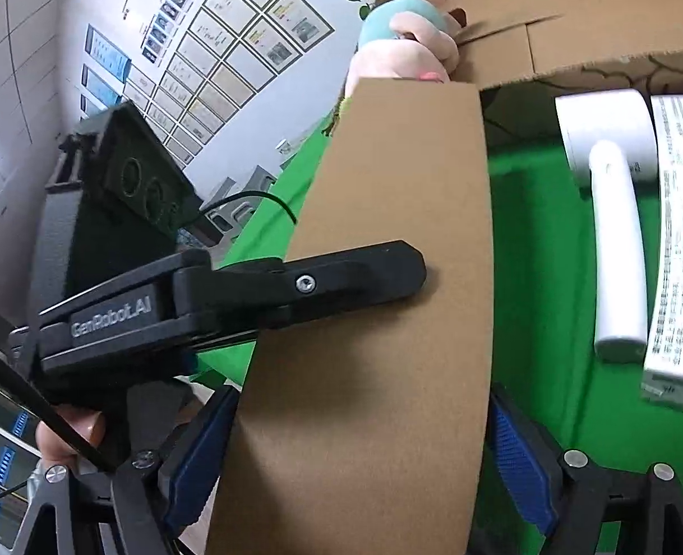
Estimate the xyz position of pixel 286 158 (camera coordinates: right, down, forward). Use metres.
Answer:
(-0.265, -0.567, 1.565)

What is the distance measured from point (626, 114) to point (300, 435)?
0.213 meters

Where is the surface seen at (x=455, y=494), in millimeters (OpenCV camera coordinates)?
(30, 58, 74)

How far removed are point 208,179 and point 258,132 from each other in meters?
1.145

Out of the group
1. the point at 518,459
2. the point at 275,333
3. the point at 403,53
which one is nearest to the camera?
the point at 518,459

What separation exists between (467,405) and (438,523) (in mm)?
35

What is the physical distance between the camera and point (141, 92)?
2.189 meters

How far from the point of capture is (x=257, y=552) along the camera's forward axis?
0.236ft

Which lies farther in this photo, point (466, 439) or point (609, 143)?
point (609, 143)

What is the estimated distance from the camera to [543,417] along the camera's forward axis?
4.80 inches

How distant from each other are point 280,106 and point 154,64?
1.133m

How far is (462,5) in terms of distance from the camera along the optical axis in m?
0.307

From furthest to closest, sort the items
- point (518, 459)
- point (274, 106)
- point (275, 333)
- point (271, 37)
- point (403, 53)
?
point (274, 106) → point (271, 37) → point (403, 53) → point (275, 333) → point (518, 459)

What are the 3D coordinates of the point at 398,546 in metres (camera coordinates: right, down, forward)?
(0.014, 0.070, 0.069)

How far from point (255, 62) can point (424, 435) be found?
2026 millimetres

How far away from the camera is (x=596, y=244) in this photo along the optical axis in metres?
0.140

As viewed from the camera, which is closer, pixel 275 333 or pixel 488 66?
pixel 275 333

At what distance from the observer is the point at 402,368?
0.095m

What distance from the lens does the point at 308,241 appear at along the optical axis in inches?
4.93

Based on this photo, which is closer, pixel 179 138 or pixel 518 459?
pixel 518 459

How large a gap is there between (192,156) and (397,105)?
313.5cm

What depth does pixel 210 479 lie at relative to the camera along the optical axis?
0.075 metres

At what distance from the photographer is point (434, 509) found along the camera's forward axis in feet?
0.239
